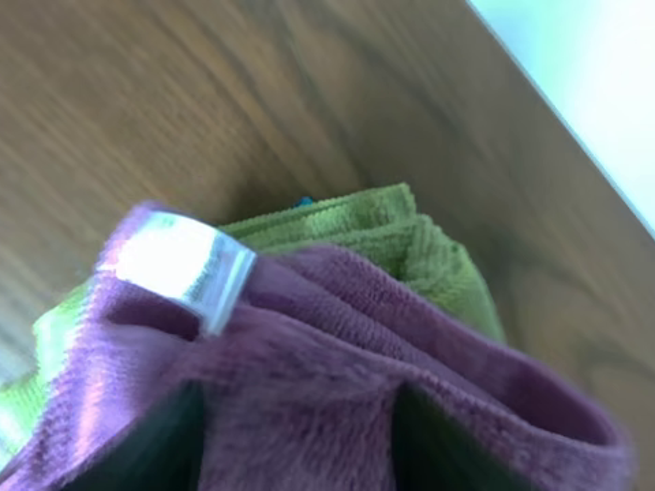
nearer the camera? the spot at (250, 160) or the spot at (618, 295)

The spot at (250, 160)

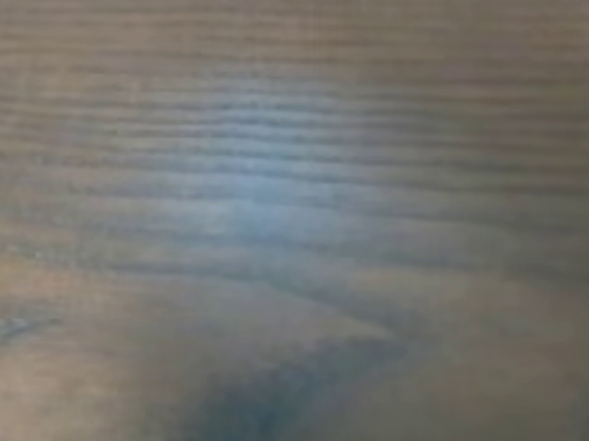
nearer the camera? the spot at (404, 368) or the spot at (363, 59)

The spot at (404, 368)

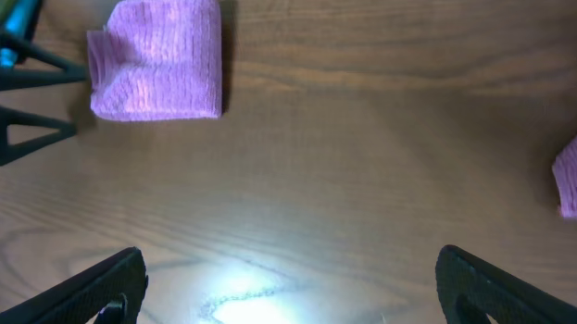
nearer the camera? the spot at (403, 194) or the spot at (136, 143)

The spot at (403, 194)

